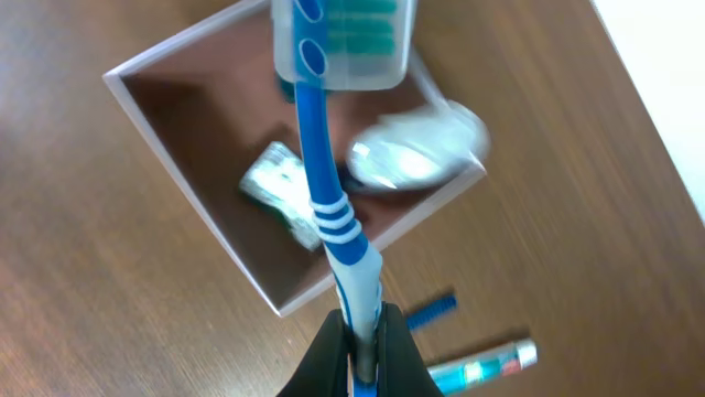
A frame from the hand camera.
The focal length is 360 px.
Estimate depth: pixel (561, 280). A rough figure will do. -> 0.41 m.
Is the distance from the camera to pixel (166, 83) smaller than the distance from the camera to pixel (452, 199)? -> Yep.
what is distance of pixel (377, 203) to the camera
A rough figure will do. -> 0.32 m.
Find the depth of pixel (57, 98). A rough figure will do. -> 0.30 m.
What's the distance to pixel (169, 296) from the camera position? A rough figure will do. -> 0.31 m.
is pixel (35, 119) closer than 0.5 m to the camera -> Yep.
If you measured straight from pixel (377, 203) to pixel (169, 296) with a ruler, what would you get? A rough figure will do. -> 0.20 m.
